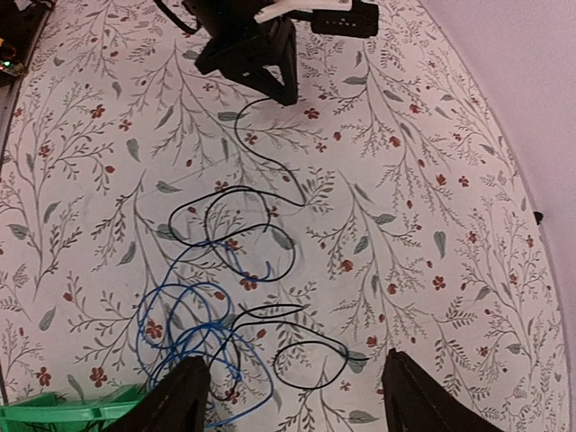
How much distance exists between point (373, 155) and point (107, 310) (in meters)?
0.32

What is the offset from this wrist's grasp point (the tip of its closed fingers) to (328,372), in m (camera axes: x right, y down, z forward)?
(0.035, 0.091, 0.157)

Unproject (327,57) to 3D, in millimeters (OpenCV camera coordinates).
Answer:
(51, -211, 376)

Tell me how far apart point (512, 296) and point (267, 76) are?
39.1 centimetres

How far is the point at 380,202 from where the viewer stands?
0.32 meters

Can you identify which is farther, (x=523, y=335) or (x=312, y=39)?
(x=312, y=39)

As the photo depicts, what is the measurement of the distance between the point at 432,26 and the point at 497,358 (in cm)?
56.7

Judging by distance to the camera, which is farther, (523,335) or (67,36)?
(67,36)

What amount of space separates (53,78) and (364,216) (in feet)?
1.40

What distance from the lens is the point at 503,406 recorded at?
262mm

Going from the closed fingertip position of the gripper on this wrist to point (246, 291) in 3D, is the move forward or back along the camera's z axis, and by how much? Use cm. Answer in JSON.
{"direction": "forward", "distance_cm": 16.9}

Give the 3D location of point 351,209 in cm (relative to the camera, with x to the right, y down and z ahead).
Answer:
(6.3, -0.4, 30.7)

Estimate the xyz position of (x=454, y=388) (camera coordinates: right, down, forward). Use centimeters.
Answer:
(17.9, 19.0, 26.2)

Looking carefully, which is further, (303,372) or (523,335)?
(523,335)

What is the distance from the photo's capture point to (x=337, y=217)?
30.1 centimetres

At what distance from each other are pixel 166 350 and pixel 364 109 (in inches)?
13.38

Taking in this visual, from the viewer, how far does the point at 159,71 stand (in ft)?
1.06

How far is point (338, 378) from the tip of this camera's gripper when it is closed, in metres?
0.19

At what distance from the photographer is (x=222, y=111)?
1.042 feet

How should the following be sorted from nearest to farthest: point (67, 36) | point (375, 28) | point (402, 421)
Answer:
point (402, 421) → point (375, 28) → point (67, 36)

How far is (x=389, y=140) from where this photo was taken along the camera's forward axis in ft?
1.13

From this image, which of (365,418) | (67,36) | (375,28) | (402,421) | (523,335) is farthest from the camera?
(67,36)

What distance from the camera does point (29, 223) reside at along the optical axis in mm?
237

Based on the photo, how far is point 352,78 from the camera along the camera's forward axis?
0.37m

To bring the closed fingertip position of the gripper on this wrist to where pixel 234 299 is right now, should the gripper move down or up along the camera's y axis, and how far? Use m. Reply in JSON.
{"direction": "down", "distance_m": 0.022}

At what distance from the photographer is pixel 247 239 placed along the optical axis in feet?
0.91

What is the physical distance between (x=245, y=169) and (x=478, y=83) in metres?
0.45
